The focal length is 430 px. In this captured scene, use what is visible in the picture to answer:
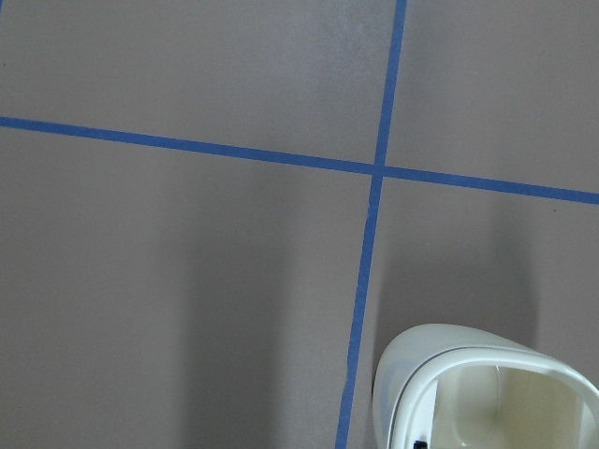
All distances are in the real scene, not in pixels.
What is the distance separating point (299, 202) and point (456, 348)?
197mm

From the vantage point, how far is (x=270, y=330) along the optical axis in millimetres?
407

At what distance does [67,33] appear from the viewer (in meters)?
0.43

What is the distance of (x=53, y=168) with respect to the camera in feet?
1.39

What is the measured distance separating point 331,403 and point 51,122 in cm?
38.5

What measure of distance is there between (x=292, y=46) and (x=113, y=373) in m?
0.36

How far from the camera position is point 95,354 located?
41.3cm

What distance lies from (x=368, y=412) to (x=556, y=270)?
0.714 feet

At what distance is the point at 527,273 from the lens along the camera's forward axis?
39.9 centimetres

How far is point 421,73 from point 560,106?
0.13 metres

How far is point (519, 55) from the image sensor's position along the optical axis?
40.9 centimetres

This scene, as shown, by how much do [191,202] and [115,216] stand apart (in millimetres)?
75

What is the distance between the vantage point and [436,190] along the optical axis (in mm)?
406

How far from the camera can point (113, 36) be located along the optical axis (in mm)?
428

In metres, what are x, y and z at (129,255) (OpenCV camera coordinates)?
(-0.164, 0.032, 0.416)

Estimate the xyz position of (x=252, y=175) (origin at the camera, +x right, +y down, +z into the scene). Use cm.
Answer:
(-4.6, -4.6, 41.5)

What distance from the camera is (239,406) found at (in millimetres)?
404

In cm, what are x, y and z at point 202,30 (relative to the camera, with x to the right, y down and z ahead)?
(-9.5, -18.9, 42.4)
